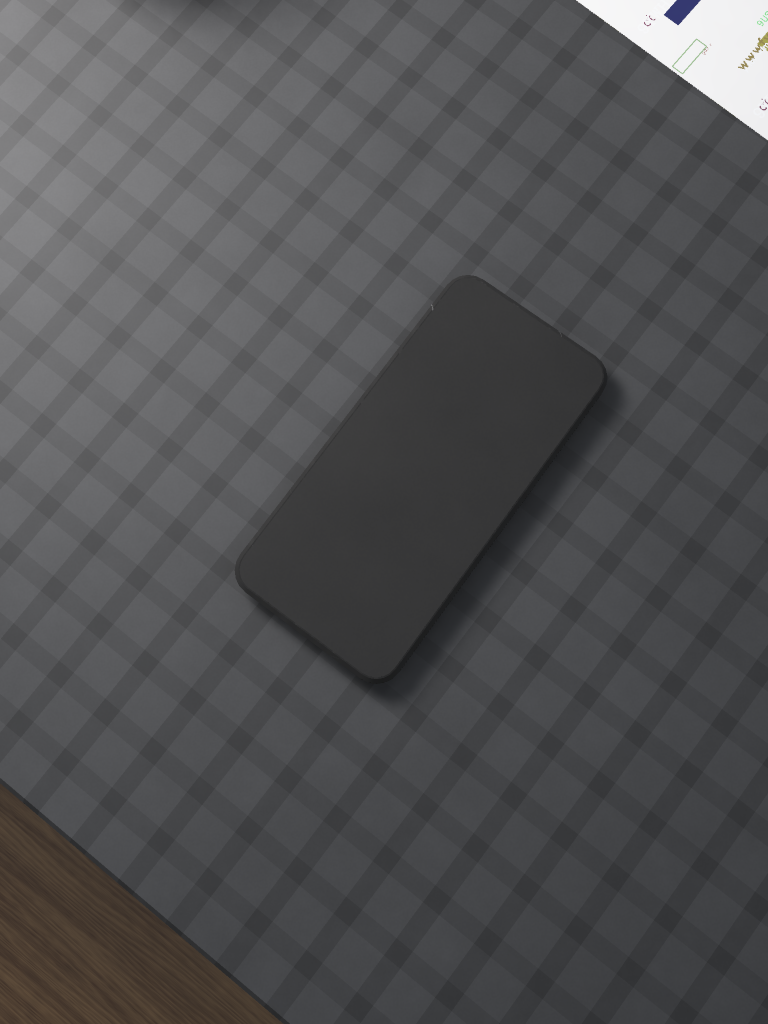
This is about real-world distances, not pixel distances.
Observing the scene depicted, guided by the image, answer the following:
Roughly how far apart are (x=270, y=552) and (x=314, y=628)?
3.1cm

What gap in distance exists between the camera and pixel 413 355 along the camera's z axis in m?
0.39

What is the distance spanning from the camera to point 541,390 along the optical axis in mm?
382

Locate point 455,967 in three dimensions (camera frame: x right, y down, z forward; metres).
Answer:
(0.024, 0.154, 0.355)

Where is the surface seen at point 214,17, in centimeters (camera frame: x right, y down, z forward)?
(-6.8, -19.8, 42.1)

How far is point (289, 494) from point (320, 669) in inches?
2.50

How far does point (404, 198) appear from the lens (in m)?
0.41

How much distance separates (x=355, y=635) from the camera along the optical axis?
367 mm

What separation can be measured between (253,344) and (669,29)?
20.8cm

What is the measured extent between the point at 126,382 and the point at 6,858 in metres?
0.83

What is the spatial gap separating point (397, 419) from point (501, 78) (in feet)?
0.48

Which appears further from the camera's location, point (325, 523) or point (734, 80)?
point (734, 80)

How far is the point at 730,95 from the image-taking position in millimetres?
411

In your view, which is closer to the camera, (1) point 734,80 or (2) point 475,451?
(2) point 475,451

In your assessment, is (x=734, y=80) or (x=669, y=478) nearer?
(x=669, y=478)

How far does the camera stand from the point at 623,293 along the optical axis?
15.64 inches

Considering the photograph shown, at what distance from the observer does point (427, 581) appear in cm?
37.0

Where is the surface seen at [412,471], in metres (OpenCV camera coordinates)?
(0.010, -0.015, 0.378)

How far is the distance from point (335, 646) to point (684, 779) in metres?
0.13

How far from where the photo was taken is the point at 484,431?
380 millimetres

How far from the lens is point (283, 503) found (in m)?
0.38
